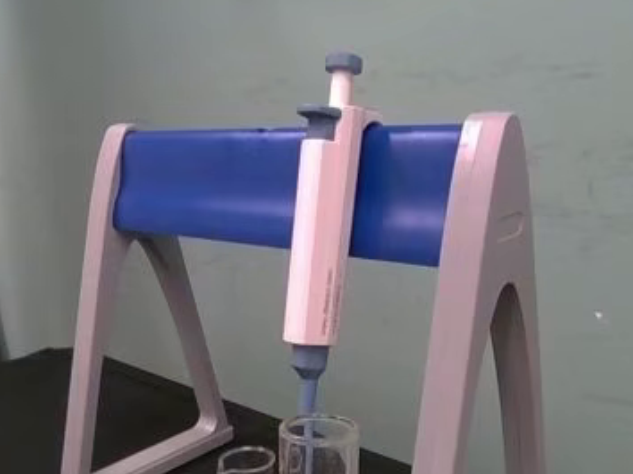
### Which of the spot at pixel [616, 185] and the spot at pixel [472, 265] is the camera farther from?
The spot at pixel [616, 185]

### Which is closest to the camera between the spot at pixel [190, 120] and the spot at pixel [405, 90]?
The spot at pixel [405, 90]

### The spot at pixel [93, 147] or the spot at pixel [101, 203], farther from camera?
The spot at pixel [93, 147]

### Determine whether the spot at pixel [320, 20] is located at a distance greater than 60 centimetres from the camera.
Yes

